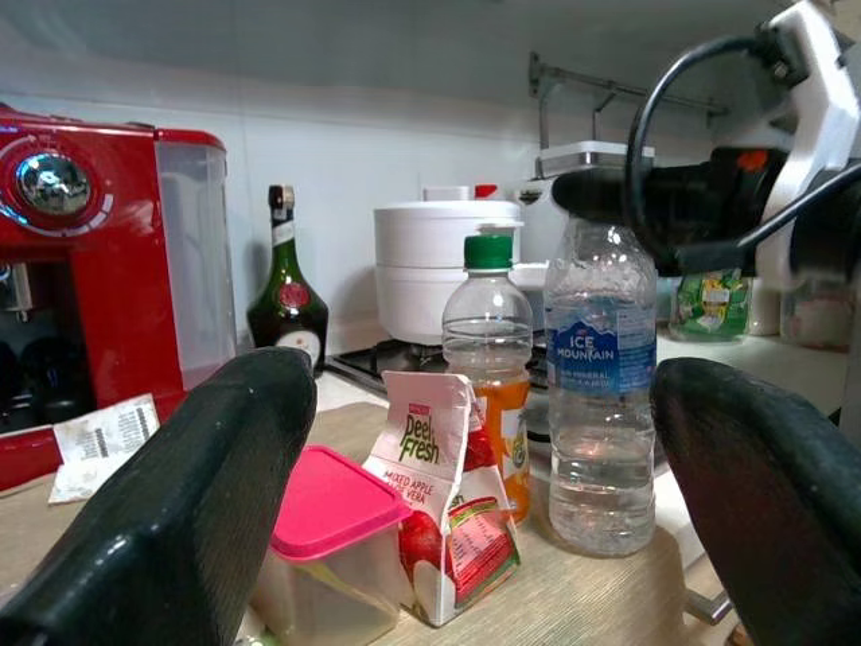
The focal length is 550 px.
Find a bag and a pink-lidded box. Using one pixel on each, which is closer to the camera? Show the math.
Bag: pixel (432, 451), depth ≈ 28.0 cm
Pink-lidded box: pixel (330, 582), depth ≈ 23.5 cm
Depths: 23.5 < 28.0
Closer: pink-lidded box
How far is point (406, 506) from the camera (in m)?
0.256
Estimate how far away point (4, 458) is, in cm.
39.7
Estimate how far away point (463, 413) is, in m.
0.268
